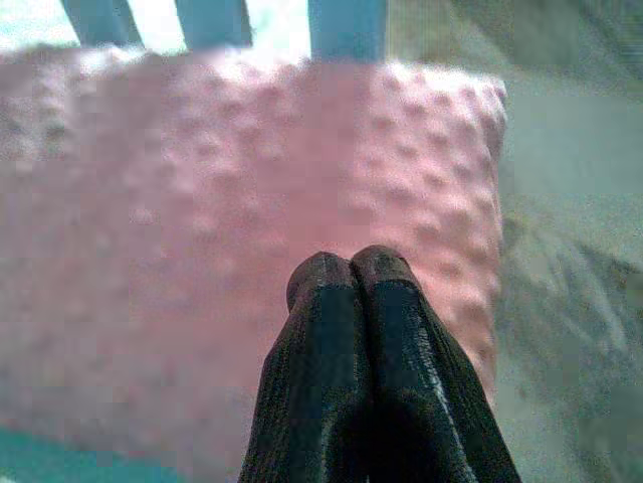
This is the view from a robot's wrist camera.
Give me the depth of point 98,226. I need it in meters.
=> The depth is 0.160m.
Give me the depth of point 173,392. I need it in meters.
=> The depth is 0.137m.
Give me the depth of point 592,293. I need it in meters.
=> The depth is 0.509m.
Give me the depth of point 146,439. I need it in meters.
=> The depth is 0.143m.
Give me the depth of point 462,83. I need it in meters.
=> The depth is 0.198m.
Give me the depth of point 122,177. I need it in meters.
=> The depth is 0.168m.
